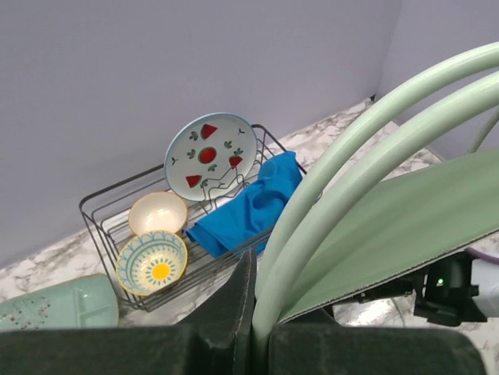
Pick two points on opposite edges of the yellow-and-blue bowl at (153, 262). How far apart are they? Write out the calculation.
Real span ~ 12.4 cm
Edges: (118, 278), (185, 243)
Span in pixels = sqrt((185 - 118)**2 + (278 - 243)**2) = 76 px
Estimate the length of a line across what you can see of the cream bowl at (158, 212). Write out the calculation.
Real span ~ 11.3 cm
Edges: (128, 214), (187, 210)
Span in pixels = sqrt((187 - 128)**2 + (214 - 210)**2) = 59 px
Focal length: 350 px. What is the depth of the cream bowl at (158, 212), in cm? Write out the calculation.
Depth = focal length * real span / span in pixels = 350 * 11.3 / 59 = 67.0 cm
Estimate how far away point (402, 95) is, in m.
0.083
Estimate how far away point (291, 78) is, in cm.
79.1
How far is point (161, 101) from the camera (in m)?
0.639
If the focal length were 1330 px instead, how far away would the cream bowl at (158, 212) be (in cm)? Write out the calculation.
Depth = focal length * real span / span in pixels = 1330 * 11.3 / 59 = 254.7 cm
